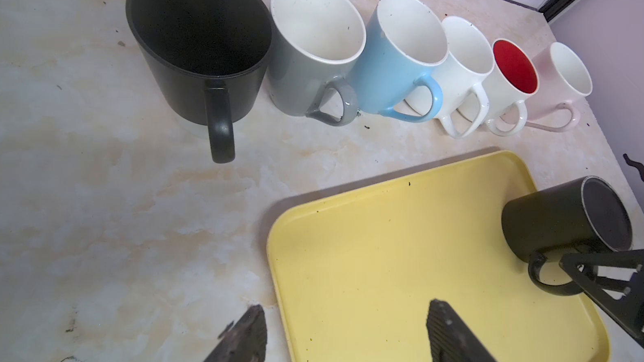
Q: what sideways move puts the gripper in line with the black mug at pixel (574, 215) (centimeters)? Roughly is fine.
A: right 24
Q: Is the yellow tray at pixel (400, 242) leftward or rightward of the gripper?
A: right
Q: find the forward offset of the yellow tray at pixel (400, 242) from the fingertips along the tool axis
(Unit: centimeters) Roughly is fine.
A: 16
